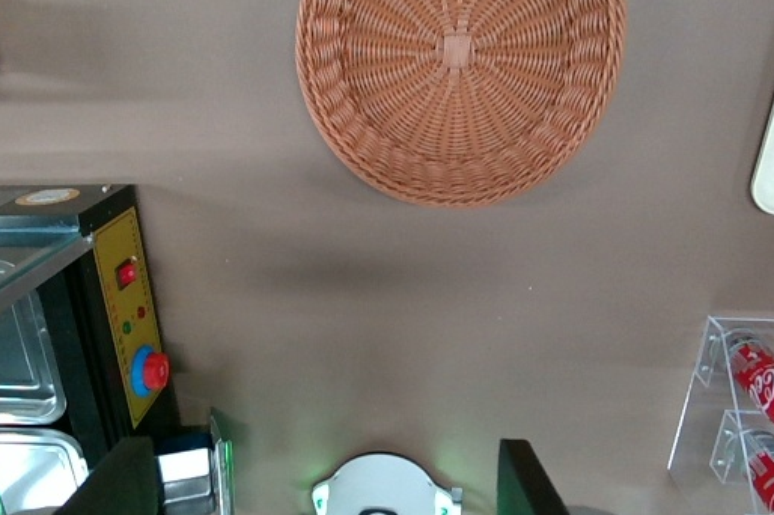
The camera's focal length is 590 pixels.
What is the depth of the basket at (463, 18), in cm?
52.5
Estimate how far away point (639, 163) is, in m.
0.604
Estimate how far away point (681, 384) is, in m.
0.700
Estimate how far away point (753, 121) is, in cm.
58.1
